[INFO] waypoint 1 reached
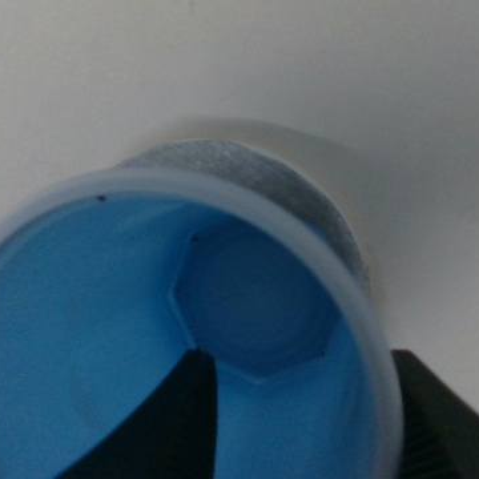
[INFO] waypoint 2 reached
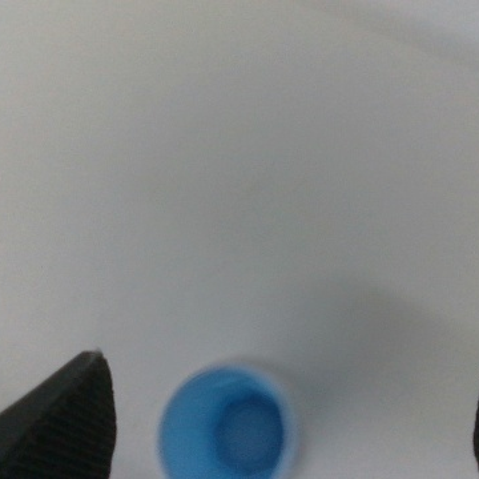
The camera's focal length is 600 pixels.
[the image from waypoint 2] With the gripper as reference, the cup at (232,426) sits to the left.
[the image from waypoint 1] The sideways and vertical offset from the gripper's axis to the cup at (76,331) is 0.048 meters left and 0.005 meters up.
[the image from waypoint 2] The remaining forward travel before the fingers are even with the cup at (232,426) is 0.204 meters.
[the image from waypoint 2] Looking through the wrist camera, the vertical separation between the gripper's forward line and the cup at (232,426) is 0.159 meters down.
